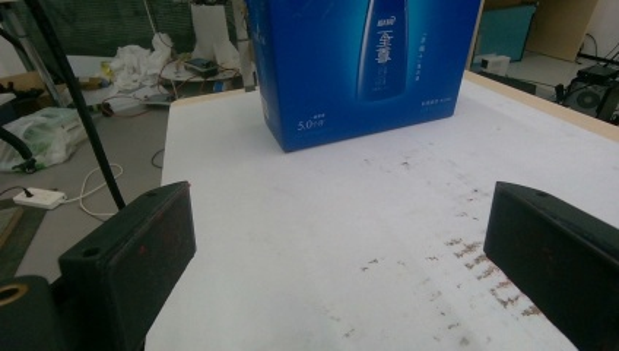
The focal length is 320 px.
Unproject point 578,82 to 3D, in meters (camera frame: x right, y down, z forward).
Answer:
(1.080, -0.370, 1.262)

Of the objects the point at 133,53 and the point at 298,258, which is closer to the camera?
the point at 298,258

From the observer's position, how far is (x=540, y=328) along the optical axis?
133 millimetres

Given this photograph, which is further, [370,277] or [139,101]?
[139,101]

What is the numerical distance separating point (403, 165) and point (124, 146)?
2.514 m

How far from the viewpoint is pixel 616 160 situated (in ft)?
0.673

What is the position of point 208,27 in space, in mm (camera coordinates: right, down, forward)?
(-1065, -1559, 3330)

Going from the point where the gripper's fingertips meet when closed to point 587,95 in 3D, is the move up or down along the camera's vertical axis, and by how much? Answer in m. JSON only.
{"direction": "up", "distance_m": 0.321}

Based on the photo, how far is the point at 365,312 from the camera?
151mm

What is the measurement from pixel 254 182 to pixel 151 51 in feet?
13.088

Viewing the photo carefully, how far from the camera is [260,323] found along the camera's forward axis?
154mm

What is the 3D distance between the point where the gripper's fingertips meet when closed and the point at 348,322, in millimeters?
73

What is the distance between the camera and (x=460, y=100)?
1.003 ft

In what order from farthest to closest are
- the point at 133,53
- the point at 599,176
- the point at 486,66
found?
the point at 133,53, the point at 486,66, the point at 599,176

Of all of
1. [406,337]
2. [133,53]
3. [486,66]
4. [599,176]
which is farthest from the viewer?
[133,53]

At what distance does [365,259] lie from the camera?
17.5 centimetres

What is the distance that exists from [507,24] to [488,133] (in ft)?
9.942

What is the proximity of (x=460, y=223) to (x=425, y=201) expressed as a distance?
26mm

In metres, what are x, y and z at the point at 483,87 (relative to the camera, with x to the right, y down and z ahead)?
(0.179, -0.090, 0.323)

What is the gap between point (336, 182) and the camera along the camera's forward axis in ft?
0.760

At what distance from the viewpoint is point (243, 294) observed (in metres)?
0.168

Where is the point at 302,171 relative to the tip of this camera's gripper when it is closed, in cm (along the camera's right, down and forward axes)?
(-1.4, -0.9, 13.6)

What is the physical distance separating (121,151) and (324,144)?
7.848 ft

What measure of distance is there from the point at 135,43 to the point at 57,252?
2.858m

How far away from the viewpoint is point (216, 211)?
224 mm

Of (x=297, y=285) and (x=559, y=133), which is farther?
(x=559, y=133)

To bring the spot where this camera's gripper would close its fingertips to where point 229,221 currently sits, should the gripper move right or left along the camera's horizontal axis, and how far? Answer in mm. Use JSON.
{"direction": "left", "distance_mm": 62}
